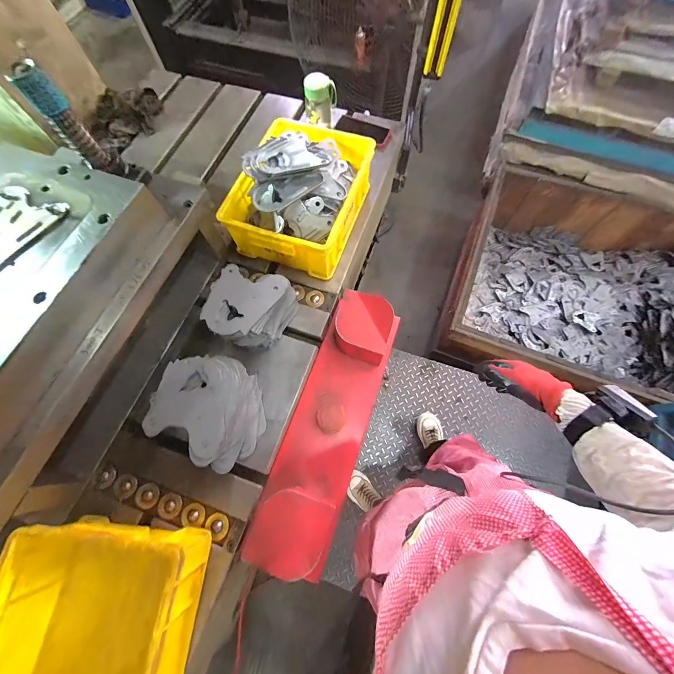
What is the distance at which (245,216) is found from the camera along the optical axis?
2.320 feet

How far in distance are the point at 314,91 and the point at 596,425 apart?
3.244 feet

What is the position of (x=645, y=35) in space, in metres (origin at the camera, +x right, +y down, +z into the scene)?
(1.721, -1.685, 1.670)

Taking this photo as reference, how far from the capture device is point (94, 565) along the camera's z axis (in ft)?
1.73

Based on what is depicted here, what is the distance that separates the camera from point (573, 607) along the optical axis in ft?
0.58

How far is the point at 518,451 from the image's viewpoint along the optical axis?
52.77 inches

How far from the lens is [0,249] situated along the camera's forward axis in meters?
0.47

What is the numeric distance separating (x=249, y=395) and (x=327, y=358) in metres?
0.19

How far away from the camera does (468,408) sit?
143.2cm

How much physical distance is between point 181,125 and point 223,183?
0.930 ft

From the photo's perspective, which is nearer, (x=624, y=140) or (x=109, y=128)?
(x=109, y=128)

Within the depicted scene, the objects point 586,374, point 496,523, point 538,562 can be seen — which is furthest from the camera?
point 586,374

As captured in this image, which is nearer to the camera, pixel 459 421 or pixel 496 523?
pixel 496 523

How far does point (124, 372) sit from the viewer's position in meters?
0.63

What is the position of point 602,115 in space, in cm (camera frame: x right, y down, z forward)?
(153.3, -127.6, 172.3)

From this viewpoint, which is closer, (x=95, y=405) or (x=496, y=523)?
(x=496, y=523)

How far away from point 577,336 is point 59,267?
227.7 cm

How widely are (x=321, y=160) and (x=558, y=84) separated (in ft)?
6.77

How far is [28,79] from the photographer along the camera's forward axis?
1.425 feet

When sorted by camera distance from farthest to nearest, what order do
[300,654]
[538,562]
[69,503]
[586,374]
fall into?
[300,654]
[586,374]
[69,503]
[538,562]

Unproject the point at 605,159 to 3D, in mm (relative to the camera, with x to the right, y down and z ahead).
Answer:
(1730, -1148, 1928)

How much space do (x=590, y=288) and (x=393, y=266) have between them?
1.26m

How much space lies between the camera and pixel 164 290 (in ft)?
2.21
